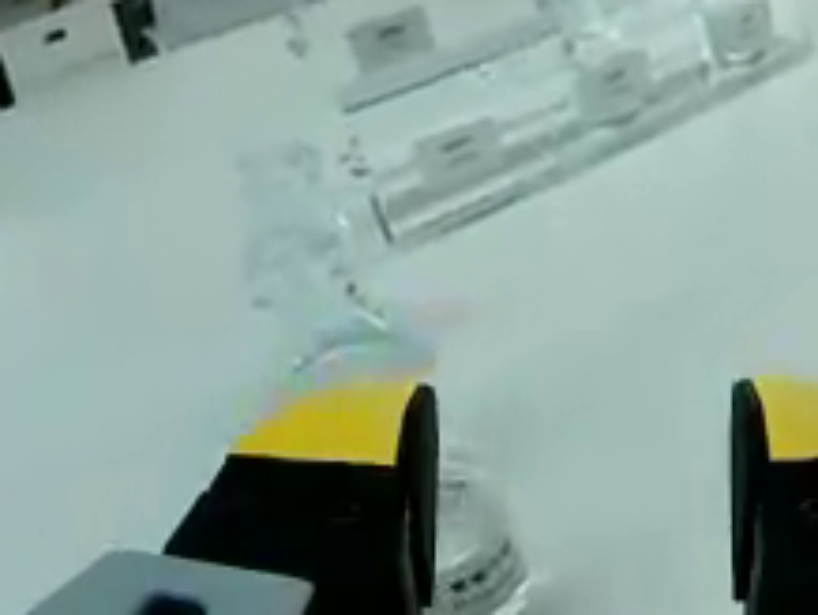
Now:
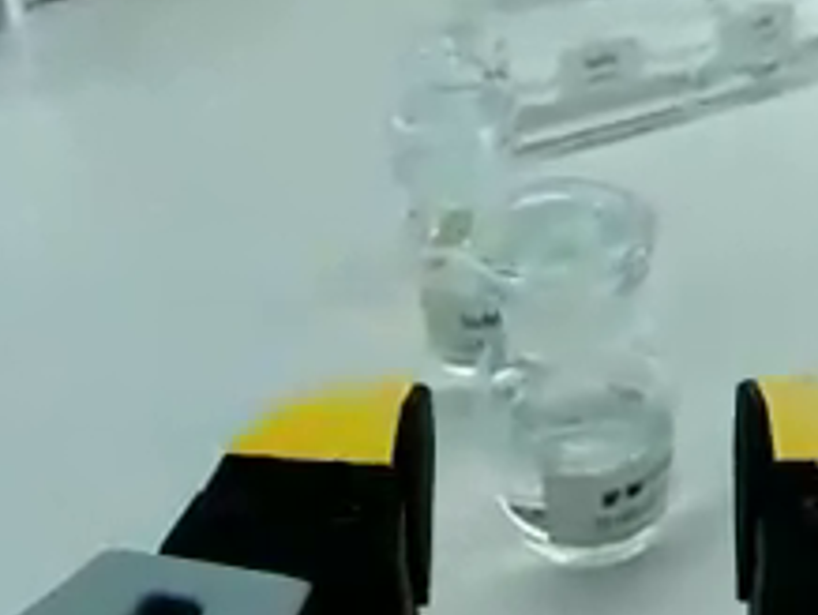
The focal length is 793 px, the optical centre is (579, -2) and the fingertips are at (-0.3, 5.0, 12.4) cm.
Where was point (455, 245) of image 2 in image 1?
[338, 345]
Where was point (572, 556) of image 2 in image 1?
out of view
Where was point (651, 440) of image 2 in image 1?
[484, 536]
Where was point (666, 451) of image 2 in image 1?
[503, 542]
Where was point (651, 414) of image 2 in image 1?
[481, 512]
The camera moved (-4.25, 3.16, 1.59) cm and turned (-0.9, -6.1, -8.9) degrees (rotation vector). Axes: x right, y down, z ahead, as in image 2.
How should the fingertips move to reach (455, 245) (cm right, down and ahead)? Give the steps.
In image 1: (338, 345)
Lens distortion: too large to triangulate
Depth by eye ≈ 22.7 cm
Right of the camera ≈ -3.7 cm
Down from the camera ≈ 7.4 cm
Offset = (right, down, depth) − fingertips = (-3.7, 7.4, 22.7) − (-0.3, 5.0, 12.4) = (-3.4, 2.4, 10.3) cm
Would closing now pinch that exact spot? no
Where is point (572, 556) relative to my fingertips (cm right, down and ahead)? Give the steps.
In image 1: out of view, so can't triangulate
Depth by eye ≈ 15.8 cm
Right of the camera ≈ -0.2 cm
Down from the camera ≈ 13.6 cm
Offset = (right, down, depth) − fingertips = (-0.2, 13.6, 15.8) − (-0.3, 5.0, 12.4) = (0.1, 8.6, 3.4) cm
Would closing now pinch that exact spot? no
